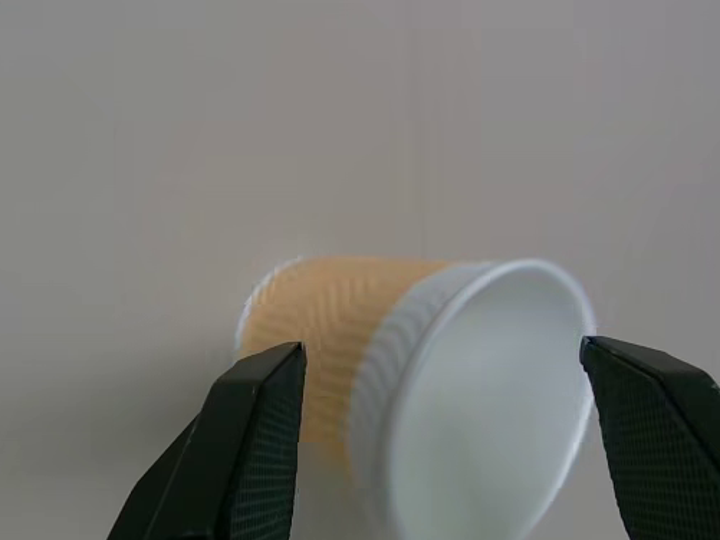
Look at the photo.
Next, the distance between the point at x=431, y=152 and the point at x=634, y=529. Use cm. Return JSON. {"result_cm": 17.6}
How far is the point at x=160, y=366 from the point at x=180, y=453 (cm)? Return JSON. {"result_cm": 11.0}
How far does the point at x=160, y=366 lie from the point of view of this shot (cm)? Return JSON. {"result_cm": 17.1}
